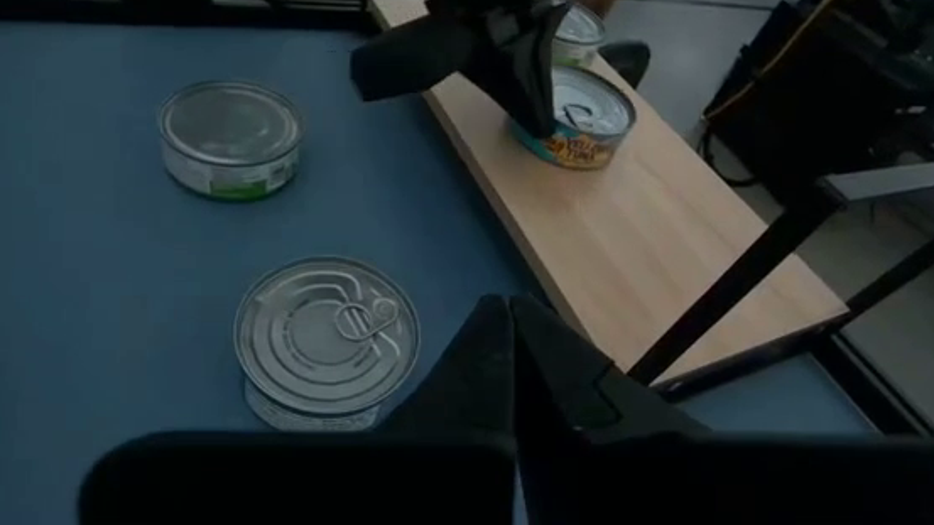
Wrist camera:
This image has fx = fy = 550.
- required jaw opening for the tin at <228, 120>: 7.7 cm
